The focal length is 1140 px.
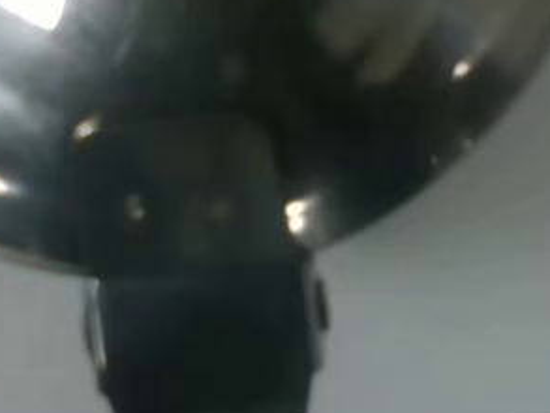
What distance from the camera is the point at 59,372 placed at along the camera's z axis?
18.8 cm

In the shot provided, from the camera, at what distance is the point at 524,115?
18.0 centimetres

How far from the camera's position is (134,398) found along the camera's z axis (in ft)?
0.29

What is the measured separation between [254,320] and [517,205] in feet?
0.34

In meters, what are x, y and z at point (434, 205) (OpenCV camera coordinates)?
(0.026, 0.000, 0.183)

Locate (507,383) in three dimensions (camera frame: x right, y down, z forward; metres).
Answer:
(0.038, 0.029, 0.190)

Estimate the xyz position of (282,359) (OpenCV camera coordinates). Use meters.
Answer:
(0.001, 0.012, 0.089)

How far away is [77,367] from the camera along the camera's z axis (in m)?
0.19

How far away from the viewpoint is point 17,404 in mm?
189

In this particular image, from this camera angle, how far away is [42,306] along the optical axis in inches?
7.29

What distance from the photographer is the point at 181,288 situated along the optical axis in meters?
0.09

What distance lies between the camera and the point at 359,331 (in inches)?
7.40

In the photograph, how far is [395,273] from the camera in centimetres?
18.6

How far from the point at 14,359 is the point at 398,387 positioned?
0.06 meters

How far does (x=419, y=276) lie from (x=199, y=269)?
0.10 meters

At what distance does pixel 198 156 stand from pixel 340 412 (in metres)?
0.11
